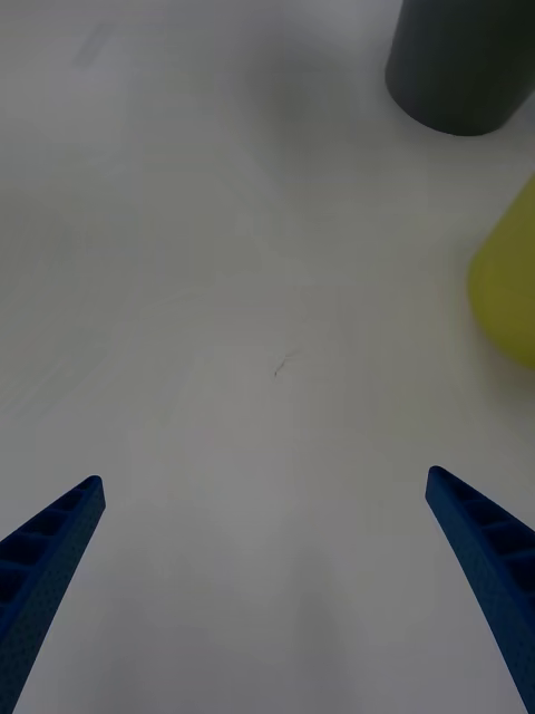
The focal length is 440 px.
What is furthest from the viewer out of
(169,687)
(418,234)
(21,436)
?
(418,234)

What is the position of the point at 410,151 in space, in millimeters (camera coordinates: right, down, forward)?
(161, -228, 474)

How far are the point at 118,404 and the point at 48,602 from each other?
22.6 centimetres

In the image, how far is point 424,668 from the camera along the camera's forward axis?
289mm

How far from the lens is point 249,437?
330 mm

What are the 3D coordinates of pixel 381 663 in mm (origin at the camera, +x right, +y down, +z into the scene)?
(79, 200, 287)

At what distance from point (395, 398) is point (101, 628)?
0.870 feet

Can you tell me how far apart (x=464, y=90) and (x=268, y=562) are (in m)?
0.483

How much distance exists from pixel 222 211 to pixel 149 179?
77 mm

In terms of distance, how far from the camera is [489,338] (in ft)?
1.291

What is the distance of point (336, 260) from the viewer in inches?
15.91

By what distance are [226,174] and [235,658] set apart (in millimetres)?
403

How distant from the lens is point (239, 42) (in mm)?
507

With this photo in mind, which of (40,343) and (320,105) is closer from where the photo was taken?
(40,343)

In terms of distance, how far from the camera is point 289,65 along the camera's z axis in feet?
1.644

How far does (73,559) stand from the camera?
0.125m

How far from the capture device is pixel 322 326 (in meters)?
0.375

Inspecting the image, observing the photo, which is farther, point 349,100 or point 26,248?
point 349,100

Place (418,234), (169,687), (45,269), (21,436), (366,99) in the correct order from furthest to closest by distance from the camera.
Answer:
(366,99) > (418,234) > (45,269) > (21,436) > (169,687)

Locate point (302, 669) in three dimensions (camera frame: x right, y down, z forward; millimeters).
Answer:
(26, 200, 279)

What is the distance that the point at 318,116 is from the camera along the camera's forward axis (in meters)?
0.475

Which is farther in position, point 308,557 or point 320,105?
point 320,105

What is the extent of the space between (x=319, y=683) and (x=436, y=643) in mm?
86
